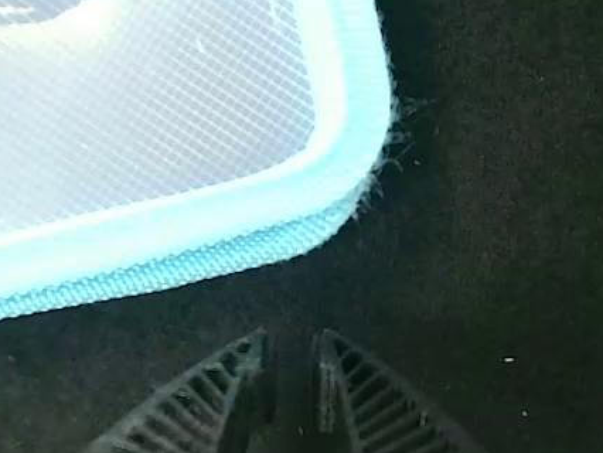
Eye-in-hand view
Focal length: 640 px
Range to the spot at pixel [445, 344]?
The spot at pixel [445, 344] sits about 153 mm away.
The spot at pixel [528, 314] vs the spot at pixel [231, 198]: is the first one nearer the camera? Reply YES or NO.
NO
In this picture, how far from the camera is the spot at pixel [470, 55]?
About 160 mm.
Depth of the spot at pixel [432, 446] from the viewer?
The depth is 97 mm.
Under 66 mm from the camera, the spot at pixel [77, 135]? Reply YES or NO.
NO
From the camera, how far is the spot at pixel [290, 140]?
About 155 mm.
